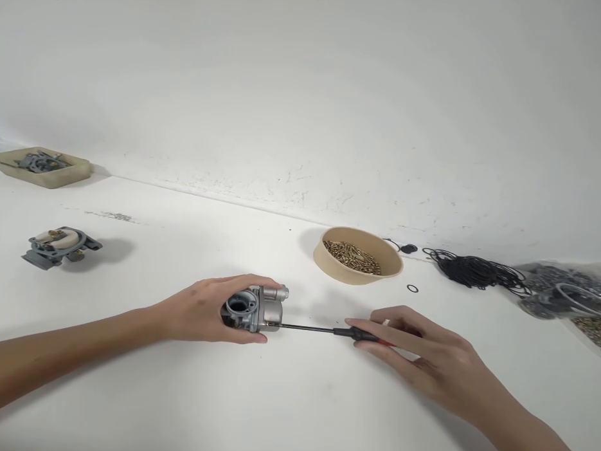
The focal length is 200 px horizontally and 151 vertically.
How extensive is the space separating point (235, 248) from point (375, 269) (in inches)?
10.58

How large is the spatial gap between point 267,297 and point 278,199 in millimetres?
301

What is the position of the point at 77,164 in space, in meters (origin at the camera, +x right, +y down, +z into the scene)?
(-0.510, -0.192, 0.356)

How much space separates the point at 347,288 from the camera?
38.1 centimetres

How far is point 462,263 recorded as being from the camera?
48.7cm

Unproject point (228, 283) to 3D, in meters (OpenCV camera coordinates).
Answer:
(-0.082, 0.088, 0.216)

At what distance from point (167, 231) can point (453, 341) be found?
43.1 cm

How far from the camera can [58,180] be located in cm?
32.5

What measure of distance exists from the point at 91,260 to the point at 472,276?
67.9 cm

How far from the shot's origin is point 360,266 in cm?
42.1

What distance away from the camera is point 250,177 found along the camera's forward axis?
43.4cm

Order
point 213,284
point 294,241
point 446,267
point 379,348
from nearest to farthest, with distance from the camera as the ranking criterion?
point 213,284, point 379,348, point 294,241, point 446,267

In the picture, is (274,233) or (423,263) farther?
(423,263)

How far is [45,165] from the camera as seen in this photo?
30.4 centimetres

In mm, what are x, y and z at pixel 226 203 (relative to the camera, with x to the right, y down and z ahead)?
(-187, -76, 488)

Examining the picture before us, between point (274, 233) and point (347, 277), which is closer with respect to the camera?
point (347, 277)

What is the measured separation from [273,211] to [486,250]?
0.491m

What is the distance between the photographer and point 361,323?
251mm

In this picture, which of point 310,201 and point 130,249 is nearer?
point 130,249

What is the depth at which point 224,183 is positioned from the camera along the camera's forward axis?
0.446 m

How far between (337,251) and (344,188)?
170 mm

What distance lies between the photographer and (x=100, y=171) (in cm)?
41.3

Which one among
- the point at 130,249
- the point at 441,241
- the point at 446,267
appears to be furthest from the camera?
the point at 441,241
